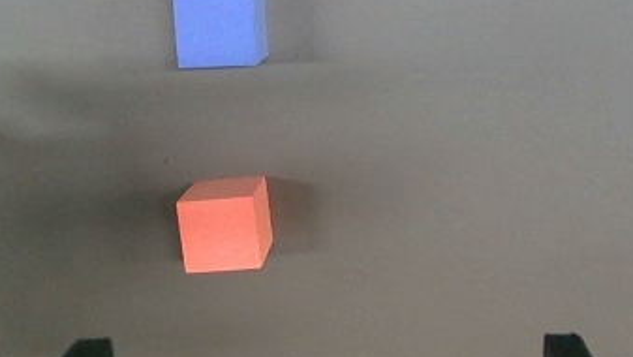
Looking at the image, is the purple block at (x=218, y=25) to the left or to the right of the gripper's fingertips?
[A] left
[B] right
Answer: A
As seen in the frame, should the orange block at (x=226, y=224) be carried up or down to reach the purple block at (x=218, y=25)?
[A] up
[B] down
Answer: A
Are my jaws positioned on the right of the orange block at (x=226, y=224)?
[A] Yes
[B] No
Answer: A
